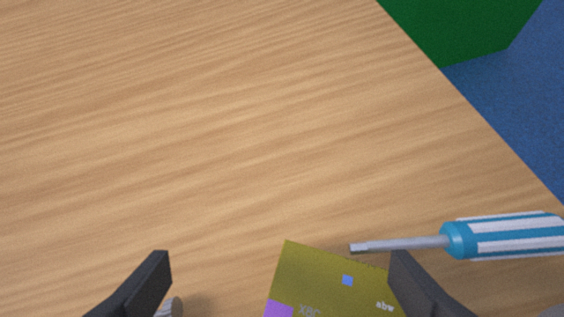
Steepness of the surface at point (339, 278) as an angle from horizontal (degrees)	0
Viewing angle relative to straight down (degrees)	31
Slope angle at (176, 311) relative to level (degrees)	90
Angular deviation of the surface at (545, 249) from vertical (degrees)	23
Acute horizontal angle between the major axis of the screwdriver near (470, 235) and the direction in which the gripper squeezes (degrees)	3
